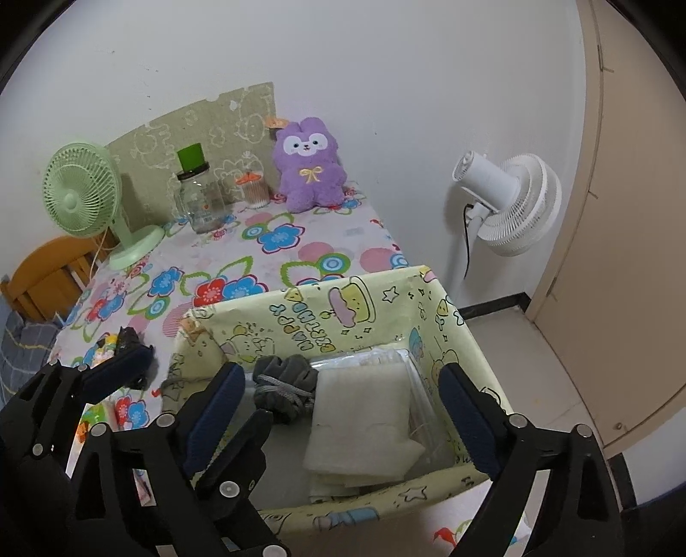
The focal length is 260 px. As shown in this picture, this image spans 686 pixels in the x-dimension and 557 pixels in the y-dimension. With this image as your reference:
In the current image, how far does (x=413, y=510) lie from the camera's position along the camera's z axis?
0.267 ft

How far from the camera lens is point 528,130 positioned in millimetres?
558

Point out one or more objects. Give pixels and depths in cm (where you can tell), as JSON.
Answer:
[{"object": "purple plush bunny", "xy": [310, 167], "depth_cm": 46.9}, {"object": "folded white cloth", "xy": [365, 423], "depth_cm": 15.5}, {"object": "green lid", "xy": [191, 158], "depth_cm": 39.8}, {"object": "yellow cartoon-print fabric box", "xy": [325, 312], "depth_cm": 19.9}, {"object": "green desk fan", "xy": [86, 197]}, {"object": "white fan", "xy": [509, 201], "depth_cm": 50.6}]

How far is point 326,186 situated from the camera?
484mm

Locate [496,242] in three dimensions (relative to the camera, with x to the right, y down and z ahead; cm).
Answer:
(37.3, -12.2, 54.6)

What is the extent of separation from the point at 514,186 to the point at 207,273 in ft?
2.203

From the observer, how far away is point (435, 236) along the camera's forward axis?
79.0 cm

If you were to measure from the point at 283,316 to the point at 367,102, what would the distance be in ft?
1.852

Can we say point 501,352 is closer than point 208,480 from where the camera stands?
No

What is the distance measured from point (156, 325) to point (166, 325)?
2.2 cm

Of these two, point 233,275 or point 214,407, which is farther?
point 233,275

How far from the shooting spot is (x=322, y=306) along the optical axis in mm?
196

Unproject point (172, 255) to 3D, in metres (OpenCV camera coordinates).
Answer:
(-0.340, -0.078, 0.451)

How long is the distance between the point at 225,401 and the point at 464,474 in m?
0.111

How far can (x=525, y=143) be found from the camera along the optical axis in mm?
589

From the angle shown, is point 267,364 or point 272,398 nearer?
point 272,398

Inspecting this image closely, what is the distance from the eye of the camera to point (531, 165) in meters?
0.451

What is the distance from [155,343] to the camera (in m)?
0.287
